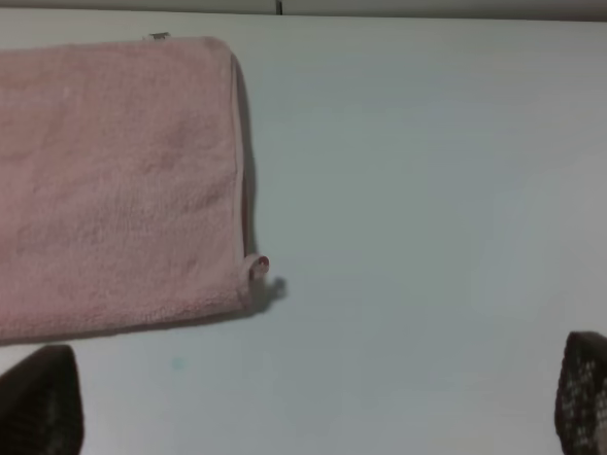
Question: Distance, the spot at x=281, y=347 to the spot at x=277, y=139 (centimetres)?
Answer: roughly 19.9cm

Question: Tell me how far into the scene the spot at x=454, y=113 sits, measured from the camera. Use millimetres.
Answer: Its depth is about 558mm.

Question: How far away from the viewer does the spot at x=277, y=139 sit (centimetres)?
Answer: I'd say 53.8cm.

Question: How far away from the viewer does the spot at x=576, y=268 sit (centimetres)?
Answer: Roughly 45.0cm.

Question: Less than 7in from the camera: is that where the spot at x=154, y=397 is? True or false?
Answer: False

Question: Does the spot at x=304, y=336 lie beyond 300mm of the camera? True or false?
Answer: True

